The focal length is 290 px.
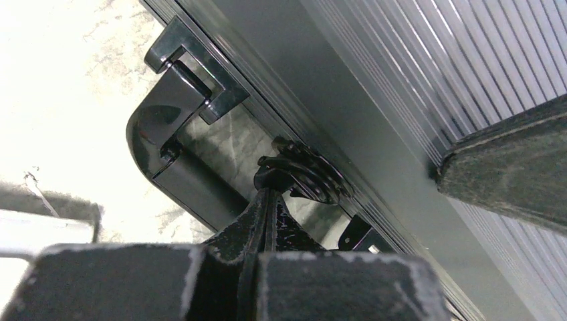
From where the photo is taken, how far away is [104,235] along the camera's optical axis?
0.146 m

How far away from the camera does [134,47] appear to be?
138mm

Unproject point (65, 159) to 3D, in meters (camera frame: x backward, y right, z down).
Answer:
(-0.135, -0.103, -0.001)

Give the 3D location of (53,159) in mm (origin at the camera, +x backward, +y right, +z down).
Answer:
(-134, -107, -1)

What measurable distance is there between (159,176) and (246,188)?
0.163 ft

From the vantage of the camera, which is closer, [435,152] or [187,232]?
[435,152]

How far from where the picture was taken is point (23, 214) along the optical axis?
0.388 feet

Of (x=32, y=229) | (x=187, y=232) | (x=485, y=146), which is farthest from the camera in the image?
(x=187, y=232)

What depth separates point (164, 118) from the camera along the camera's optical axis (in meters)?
0.118

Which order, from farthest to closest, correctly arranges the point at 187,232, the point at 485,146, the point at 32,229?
the point at 187,232
the point at 32,229
the point at 485,146

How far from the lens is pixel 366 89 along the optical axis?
0.072 meters

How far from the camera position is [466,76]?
7.6 cm

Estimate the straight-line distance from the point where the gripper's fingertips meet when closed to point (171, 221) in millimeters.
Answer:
56

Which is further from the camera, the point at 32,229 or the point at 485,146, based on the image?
the point at 32,229

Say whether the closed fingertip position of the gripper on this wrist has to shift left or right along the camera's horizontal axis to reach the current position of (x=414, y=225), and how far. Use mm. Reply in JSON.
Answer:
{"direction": "right", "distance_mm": 49}

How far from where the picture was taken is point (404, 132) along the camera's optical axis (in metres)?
0.077

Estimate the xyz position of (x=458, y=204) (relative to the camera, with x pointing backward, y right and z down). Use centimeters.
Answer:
(-8.8, 5.4, 1.3)

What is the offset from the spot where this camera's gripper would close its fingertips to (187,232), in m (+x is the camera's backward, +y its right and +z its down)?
(-0.010, -0.047, 0.021)

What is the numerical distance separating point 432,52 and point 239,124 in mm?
108

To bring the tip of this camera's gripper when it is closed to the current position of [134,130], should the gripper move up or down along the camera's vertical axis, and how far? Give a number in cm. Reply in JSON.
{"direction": "up", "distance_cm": 3.1}

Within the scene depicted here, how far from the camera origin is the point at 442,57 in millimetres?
73

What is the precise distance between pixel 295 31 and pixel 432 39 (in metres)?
0.034

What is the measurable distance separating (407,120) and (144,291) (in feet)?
0.230

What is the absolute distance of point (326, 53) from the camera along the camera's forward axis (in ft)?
0.224

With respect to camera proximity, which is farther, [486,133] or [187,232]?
[187,232]

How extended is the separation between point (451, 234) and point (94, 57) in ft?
0.543
